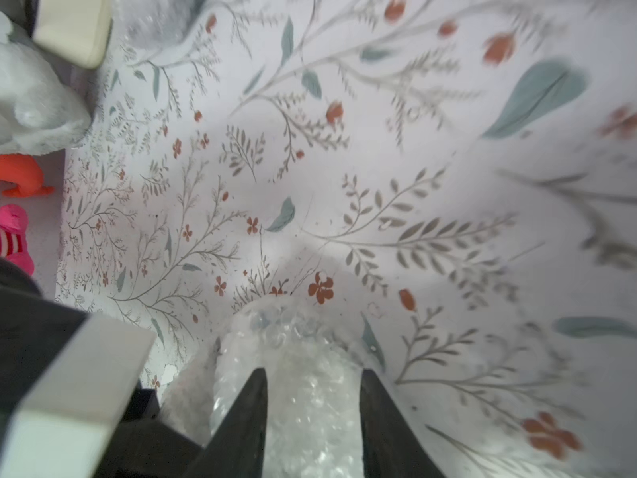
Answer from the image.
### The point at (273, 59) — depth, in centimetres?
The depth is 18.5cm.

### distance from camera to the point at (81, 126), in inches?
The point at (81, 126) sits about 15.2in away.

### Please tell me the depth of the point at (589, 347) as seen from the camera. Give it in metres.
0.093m.

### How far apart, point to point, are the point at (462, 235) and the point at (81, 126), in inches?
roughly 20.3in

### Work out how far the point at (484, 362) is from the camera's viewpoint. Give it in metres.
Depth: 0.109m.

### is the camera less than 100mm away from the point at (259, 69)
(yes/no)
No.

